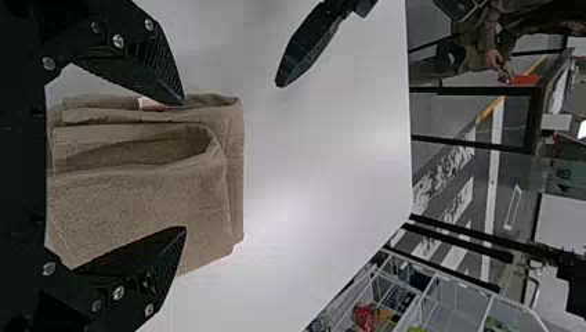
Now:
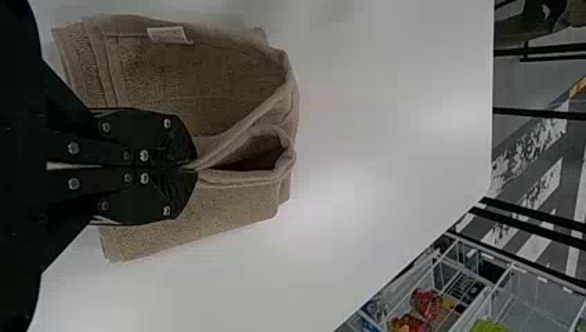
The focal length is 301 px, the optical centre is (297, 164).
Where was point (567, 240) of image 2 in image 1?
[480, 249]
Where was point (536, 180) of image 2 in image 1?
[454, 196]
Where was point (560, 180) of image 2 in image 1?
[473, 195]
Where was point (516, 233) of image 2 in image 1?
[439, 245]
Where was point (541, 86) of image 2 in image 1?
[454, 115]
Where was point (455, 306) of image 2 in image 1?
[391, 316]
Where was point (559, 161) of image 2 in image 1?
[470, 178]
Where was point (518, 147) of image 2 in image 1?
[439, 167]
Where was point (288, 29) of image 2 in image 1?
[241, 90]
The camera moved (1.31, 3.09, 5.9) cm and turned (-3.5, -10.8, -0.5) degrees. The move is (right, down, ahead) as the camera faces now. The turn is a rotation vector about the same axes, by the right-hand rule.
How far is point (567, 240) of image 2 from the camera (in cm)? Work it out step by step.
Same point in image 1: (480, 249)
Lens distortion: small
Without the rotation = (480, 249) rotated by (3.5, 10.8, 0.5) degrees = (564, 243)
Disparity in x = 564 - 567 = -3 px, too small to triangulate
Estimated depth ~ 178.1 cm
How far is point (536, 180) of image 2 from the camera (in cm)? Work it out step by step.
Same point in image 1: (454, 196)
Lens distortion: small
Without the rotation = (454, 196) rotated by (3.5, 10.8, 0.5) degrees = (534, 182)
Disparity in x = 534 - 536 = -2 px, too small to triangulate
Estimated depth ~ 328.1 cm
